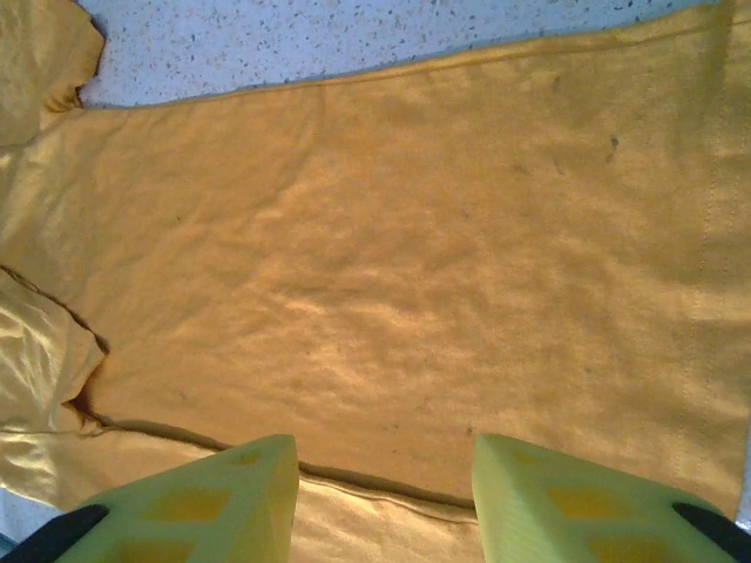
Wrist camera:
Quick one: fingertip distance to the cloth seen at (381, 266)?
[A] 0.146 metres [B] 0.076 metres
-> [A] 0.146 metres
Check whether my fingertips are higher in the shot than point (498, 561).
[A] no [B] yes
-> [B] yes
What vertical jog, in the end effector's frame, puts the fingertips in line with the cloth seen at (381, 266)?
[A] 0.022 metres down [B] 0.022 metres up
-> [A] 0.022 metres down
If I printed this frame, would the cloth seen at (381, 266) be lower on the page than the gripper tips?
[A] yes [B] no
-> [B] no
